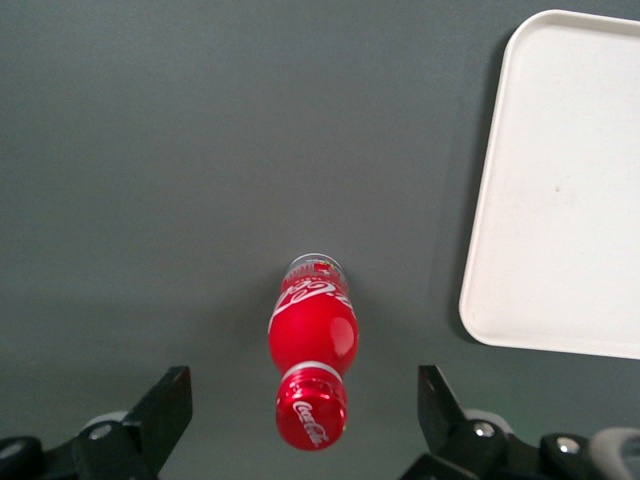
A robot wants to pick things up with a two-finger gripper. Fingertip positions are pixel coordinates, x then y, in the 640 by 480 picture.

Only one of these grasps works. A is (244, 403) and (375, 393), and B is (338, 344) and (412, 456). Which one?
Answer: A

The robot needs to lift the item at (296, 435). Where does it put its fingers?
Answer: [[253, 365], [362, 356]]

